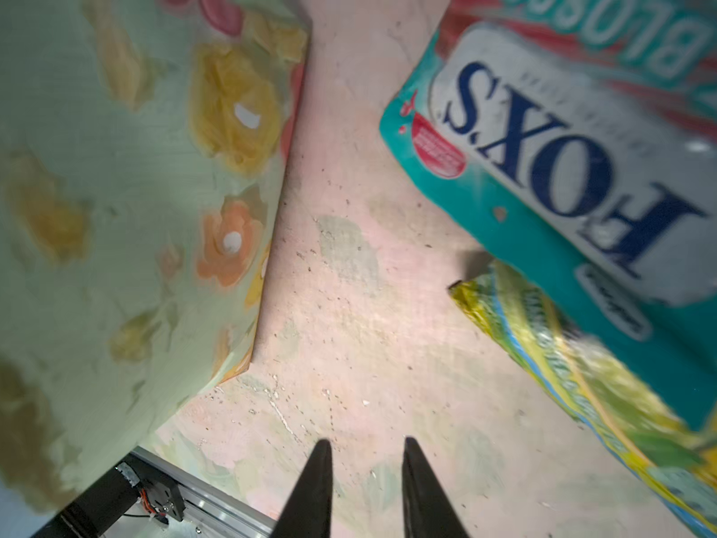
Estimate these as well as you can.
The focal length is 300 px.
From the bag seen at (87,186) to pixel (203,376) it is 102 mm.
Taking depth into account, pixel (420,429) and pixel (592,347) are 116 mm apart.
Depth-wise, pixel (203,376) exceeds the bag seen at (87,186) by 71 mm.
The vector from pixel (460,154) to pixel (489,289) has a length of 51 mm.
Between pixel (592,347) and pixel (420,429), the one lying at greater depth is pixel (420,429).
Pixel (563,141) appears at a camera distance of 87 mm.
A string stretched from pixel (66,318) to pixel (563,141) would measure 152 mm.
